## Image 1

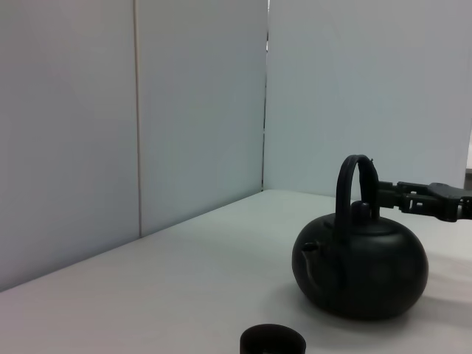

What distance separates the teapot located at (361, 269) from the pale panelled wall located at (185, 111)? Roughly 16.9 inches in a straight line.
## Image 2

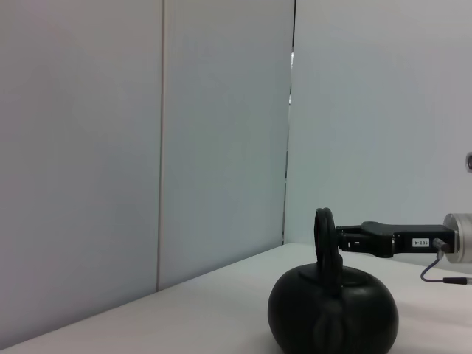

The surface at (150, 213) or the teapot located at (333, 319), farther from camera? The surface at (150, 213) sits farther back.
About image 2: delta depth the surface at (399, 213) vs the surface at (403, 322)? 12.0 inches farther.
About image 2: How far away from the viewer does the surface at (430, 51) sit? Maybe 32.7 inches.
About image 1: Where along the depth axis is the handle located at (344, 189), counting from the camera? About 16.7 inches from the camera.
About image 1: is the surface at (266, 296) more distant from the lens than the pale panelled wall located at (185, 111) No
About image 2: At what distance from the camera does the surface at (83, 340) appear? About 19.8 inches.
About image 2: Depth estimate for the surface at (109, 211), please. That's 22.9 inches.
